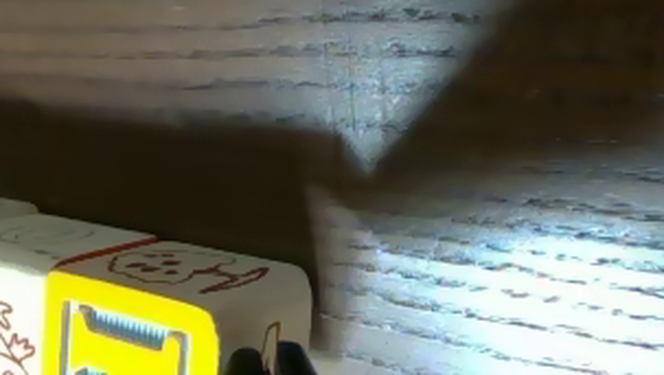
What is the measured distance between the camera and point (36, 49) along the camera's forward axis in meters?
0.121

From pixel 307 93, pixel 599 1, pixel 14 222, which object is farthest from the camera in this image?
pixel 14 222

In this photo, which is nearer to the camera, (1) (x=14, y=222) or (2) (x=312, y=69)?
(2) (x=312, y=69)

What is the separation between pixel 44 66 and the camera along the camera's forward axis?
0.122 m

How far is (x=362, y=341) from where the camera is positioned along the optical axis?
123 millimetres

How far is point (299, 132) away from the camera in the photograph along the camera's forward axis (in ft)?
0.355

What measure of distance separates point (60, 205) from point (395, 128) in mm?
74

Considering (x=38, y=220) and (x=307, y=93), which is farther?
(x=38, y=220)

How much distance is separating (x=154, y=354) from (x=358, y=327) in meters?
0.037

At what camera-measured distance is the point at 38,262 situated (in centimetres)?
10.7

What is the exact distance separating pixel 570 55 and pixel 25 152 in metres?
0.101

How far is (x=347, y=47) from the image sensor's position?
9.9 cm

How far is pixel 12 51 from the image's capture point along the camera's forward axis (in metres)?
0.123

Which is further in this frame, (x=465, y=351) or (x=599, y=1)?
(x=465, y=351)

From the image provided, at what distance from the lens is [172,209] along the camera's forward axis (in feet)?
0.414

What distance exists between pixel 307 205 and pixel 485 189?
0.028 m

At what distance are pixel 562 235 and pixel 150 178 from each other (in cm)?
6.8

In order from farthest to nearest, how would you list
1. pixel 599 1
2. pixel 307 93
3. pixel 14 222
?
pixel 14 222
pixel 307 93
pixel 599 1

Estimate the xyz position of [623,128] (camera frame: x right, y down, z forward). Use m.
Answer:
(0.035, -0.007, 0.090)

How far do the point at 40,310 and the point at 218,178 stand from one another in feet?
0.115

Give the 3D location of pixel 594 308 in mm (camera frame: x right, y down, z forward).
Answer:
(36, 16, 104)

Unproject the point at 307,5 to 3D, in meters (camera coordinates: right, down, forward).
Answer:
(-0.003, -0.025, 0.098)

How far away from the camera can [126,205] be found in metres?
0.130
